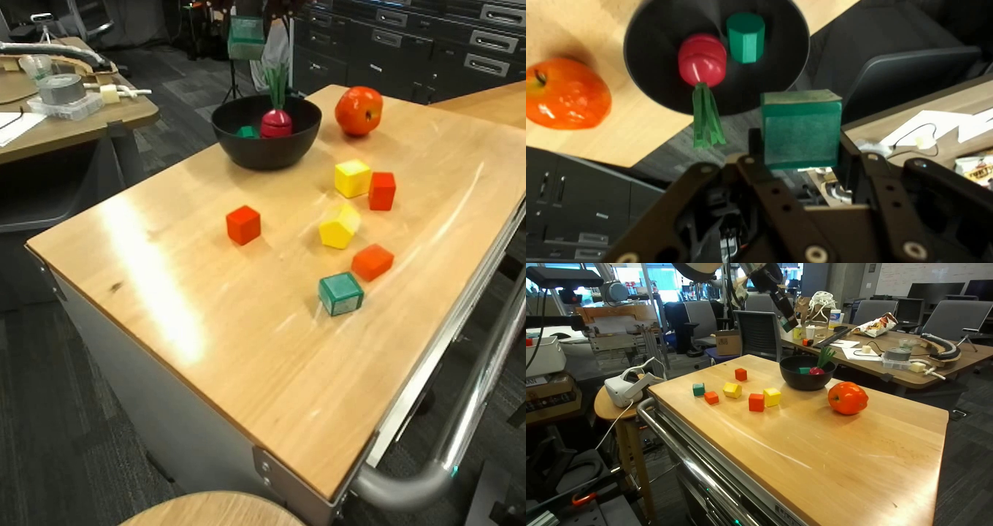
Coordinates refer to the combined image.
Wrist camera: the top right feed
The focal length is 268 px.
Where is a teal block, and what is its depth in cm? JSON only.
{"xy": [801, 133], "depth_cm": 14.9}
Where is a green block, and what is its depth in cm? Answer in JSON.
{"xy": [745, 40], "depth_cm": 27.5}
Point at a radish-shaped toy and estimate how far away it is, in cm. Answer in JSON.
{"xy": [702, 60], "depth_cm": 27.4}
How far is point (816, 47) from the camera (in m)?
1.478
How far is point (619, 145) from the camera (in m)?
0.442
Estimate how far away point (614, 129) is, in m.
0.408
